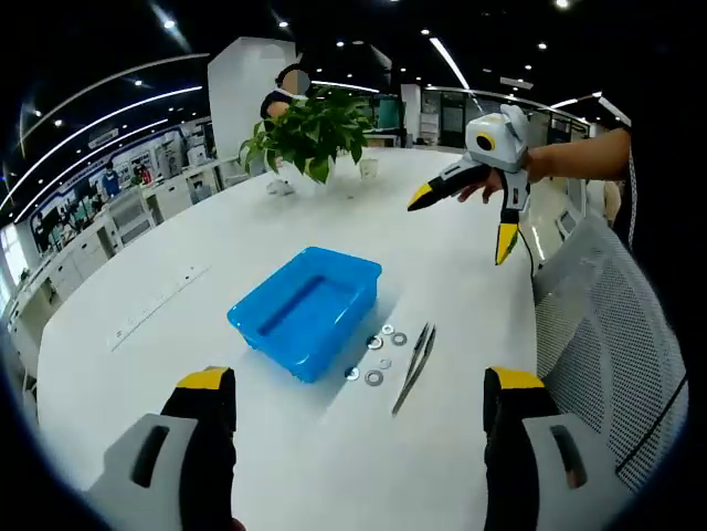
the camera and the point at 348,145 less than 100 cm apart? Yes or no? Yes.
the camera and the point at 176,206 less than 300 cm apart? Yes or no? Yes.
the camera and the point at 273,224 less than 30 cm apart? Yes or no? No.
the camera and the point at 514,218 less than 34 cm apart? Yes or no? Yes.
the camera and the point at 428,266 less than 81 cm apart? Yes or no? Yes.
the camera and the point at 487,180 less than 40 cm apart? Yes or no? Yes.
